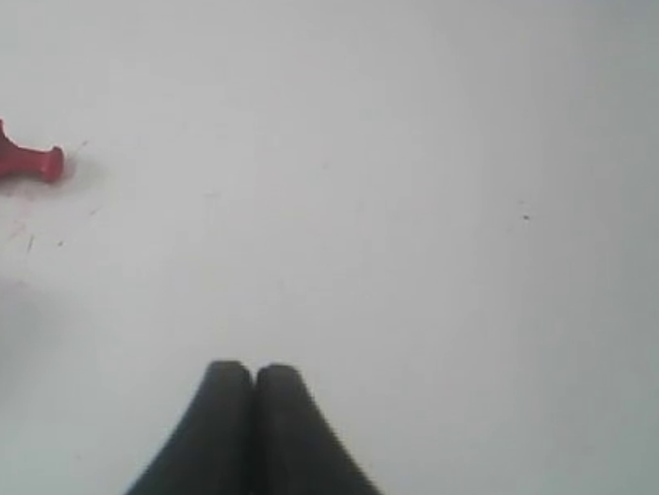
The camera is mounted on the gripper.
Prompt: Relative to the camera, is the spot located at (0, 156) farther off than pixel (404, 366)? Answer yes or no.
Response: yes

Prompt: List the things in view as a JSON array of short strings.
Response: ["red object with a knobbed end", "black gripper fingers", "white surface", "small dark and reddish marks"]

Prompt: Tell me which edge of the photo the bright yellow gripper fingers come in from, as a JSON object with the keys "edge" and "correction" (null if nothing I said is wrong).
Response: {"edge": "bottom", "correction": "The gripper fingers are black, not bright yellow."}

Prompt: Pixel (310, 290) is how far from the camera? Roughly is fine. Reply in plain English.
Response: Seen from the camera, pixel (310, 290) lies at a depth of 37cm.

Prompt: How far is pixel (72, 145) from where the picture was taken? Roughly is fine. Reply in plain English.
Response: Along the camera's viewing axis, pixel (72, 145) is 45cm out.

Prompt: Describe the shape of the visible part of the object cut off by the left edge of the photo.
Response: It has a narrow neck that widens into a rounded knob at its right end.

